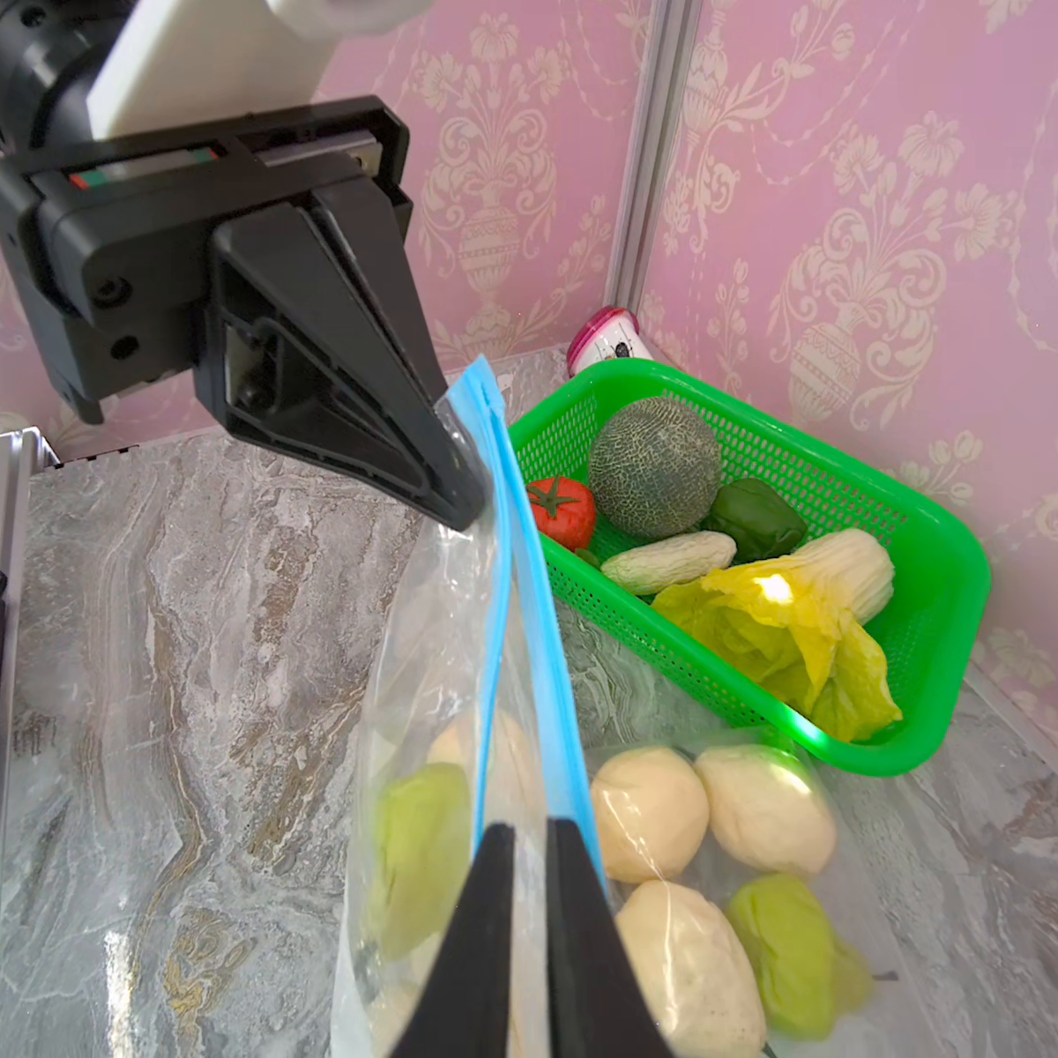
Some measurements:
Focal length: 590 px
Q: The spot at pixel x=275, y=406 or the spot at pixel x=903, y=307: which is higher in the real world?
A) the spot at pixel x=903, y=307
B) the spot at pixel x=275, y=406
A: B)
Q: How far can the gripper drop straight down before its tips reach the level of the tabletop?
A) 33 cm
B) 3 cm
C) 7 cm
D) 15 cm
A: A)
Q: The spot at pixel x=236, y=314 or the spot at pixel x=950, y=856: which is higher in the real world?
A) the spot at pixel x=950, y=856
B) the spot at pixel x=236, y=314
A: B)
